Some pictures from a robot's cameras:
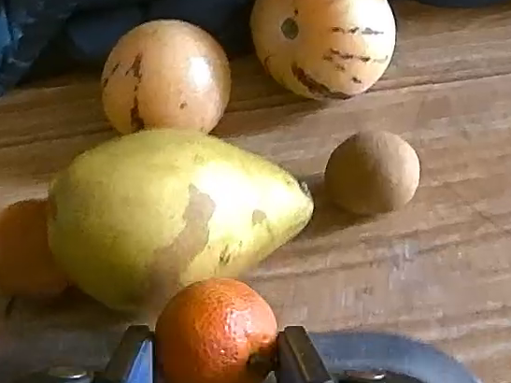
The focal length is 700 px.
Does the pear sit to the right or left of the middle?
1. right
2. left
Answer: 2.
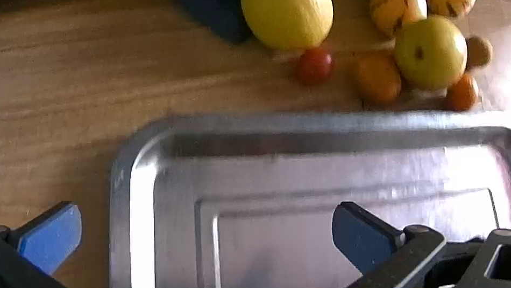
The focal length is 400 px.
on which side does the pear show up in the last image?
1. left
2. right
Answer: 2.
